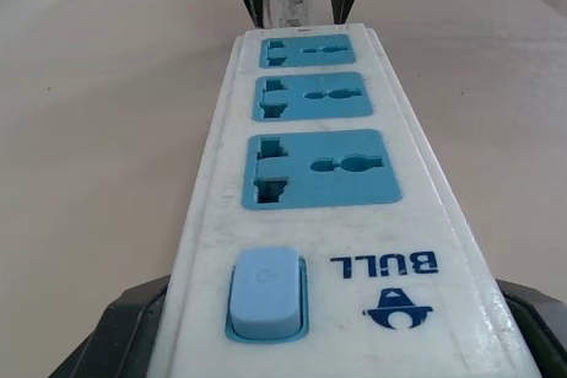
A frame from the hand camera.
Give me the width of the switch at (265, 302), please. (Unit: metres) 0.010 m
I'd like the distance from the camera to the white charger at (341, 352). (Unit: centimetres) 6.9 cm
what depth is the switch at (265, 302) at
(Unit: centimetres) 7.2 cm
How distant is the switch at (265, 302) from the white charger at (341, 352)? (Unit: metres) 0.013 m
